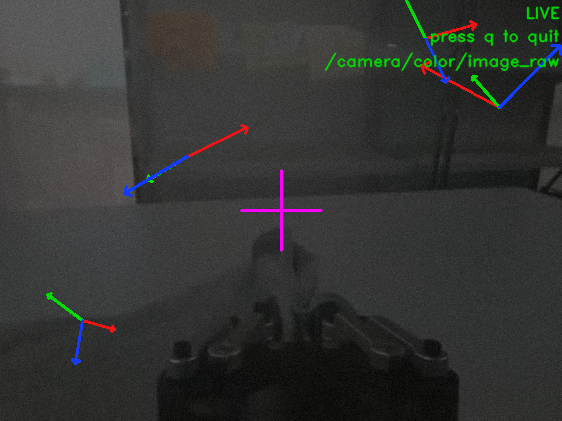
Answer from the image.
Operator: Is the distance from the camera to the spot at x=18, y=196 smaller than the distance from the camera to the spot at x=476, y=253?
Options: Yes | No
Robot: No
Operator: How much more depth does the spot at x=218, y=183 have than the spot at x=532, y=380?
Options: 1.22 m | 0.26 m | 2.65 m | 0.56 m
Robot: 1.22 m
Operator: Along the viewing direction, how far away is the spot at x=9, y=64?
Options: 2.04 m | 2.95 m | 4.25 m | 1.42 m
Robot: 1.42 m
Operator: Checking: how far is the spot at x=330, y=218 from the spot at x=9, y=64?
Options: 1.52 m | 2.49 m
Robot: 1.52 m
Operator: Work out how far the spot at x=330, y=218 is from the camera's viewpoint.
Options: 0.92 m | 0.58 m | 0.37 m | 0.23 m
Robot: 0.58 m
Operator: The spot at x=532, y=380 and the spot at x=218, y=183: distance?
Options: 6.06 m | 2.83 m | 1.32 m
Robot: 1.32 m
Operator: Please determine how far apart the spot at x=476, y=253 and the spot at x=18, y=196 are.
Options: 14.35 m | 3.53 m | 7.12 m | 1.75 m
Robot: 1.75 m
